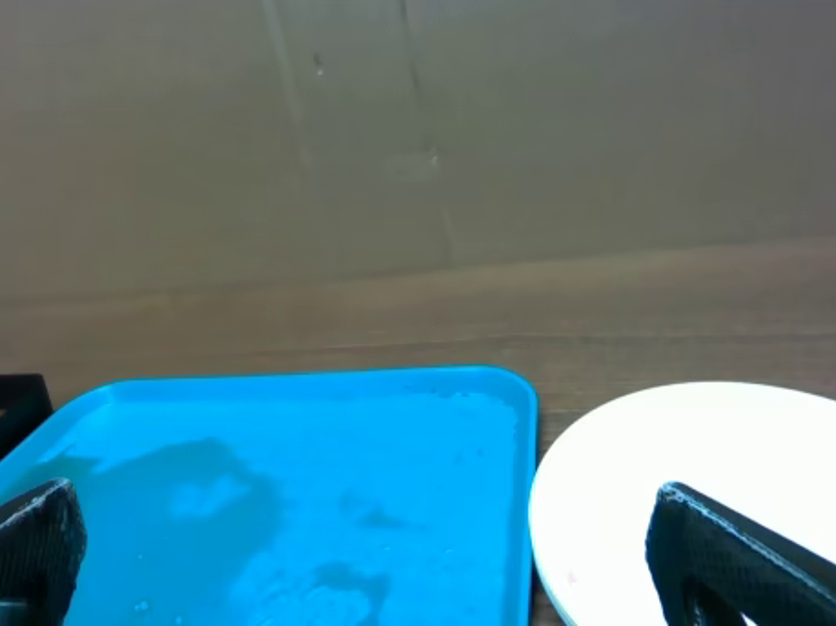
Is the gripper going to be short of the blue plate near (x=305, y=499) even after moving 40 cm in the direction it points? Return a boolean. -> false
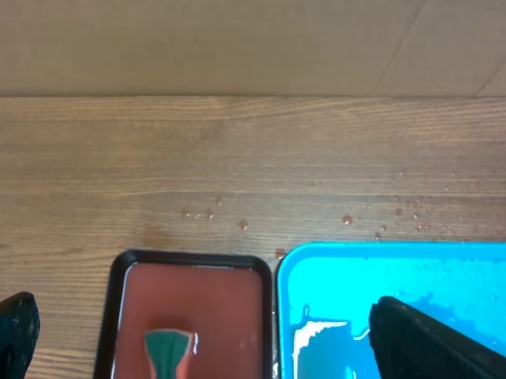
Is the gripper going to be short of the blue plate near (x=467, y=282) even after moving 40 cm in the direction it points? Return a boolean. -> false
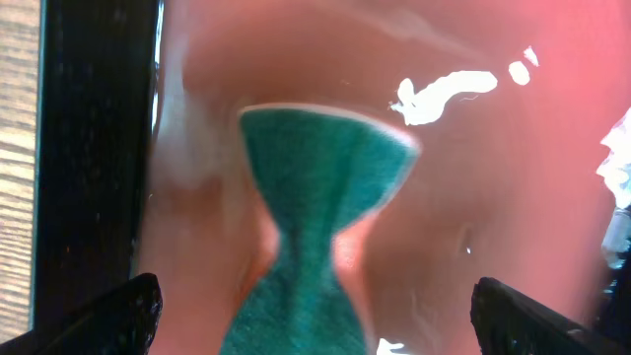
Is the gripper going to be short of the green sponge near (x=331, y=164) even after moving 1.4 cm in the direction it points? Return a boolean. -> true
